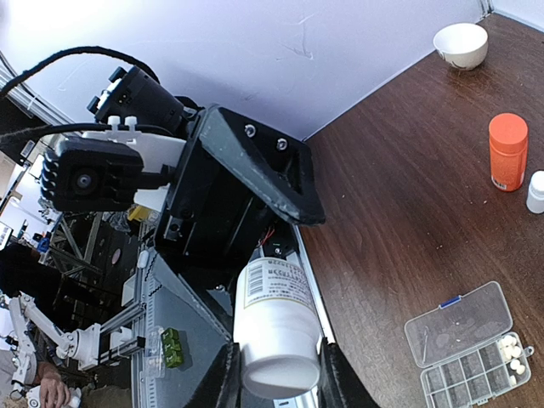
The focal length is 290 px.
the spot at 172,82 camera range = 56 cm
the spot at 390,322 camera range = 35 cm
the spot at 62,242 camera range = 287 cm
